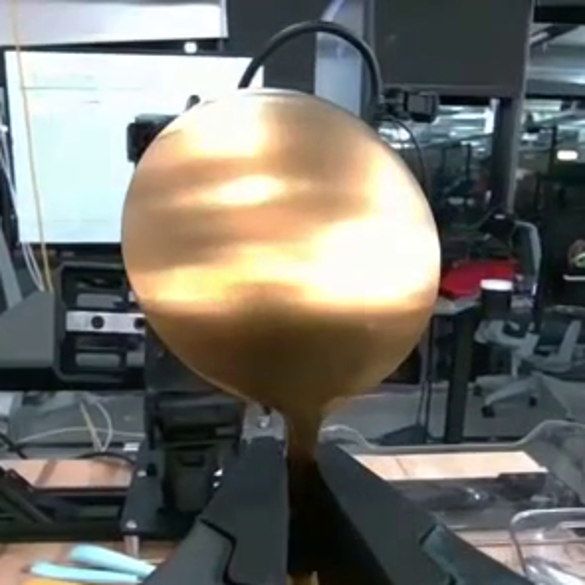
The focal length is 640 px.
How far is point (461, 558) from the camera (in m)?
0.067
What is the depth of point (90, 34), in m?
3.133
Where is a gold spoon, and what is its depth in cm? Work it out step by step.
Pixel: (284, 254)
Edges: (179, 119), (382, 378)
Size in pixels = sqrt((382 - 179)^2 + (378 - 119)^2) = 329 px
Physical size: about 5.0 cm
Depth = focal length * physical size / size in pixels = 640 * 5.0 / 329 = 9.7 cm
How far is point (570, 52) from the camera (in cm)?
346.5
